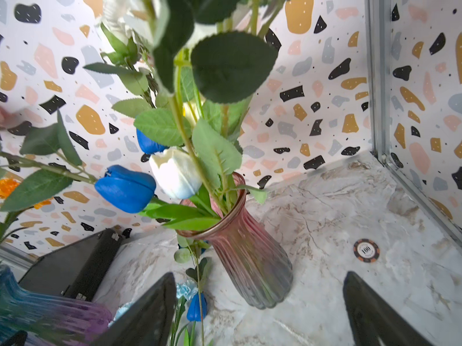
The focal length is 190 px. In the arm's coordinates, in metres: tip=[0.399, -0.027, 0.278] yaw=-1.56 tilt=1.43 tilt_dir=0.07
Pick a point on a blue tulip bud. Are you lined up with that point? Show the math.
Blue tulip bud: pixel (126, 188)
Spot straight below the gripper: below the image
Error right in the image ≈ -0.106 m
Error up in the image ≈ 0.075 m
Image right, in the arm's axes = (cos(yaw), sin(yaw)) = (cos(-1.56), sin(-1.56)) = (0.011, -1.000)
Image up, in the arm's axes = (-sin(yaw), cos(yaw)) = (1.000, 0.011)
Move = error right × image right + error up × image up = -0.106 × (0.011, -1.000) + 0.075 × (1.000, 0.011) = (0.074, 0.107) m
Goal = tip + move = (0.399, -0.027) + (0.074, 0.107) = (0.473, 0.080) m
Distance to move = √(0.074² + 0.107²) = 0.130 m
Lined up (within 0.02 m)? 0.130 ≥ 0.02, so no
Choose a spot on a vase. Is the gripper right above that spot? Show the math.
Vase: pixel (253, 257)
Spot straight below the gripper: below the image
Error right in the image ≈ -0.065 m
Error up in the image ≈ 0.106 m
Image right, in the arm's axes = (cos(yaw), sin(yaw)) = (cos(-1.56), sin(-1.56)) = (0.011, -1.000)
Image up, in the arm's axes = (-sin(yaw), cos(yaw)) = (1.000, 0.011)
Move = error right × image right + error up × image up = -0.065 × (0.011, -1.000) + 0.106 × (1.000, 0.011) = (0.105, 0.066) m
Goal = tip + move = (0.399, -0.027) + (0.105, 0.066) = (0.504, 0.039) m
Distance to move = √(0.105² + 0.066²) = 0.124 m
Lined up (within 0.02 m)? 0.124 ≥ 0.02, so no
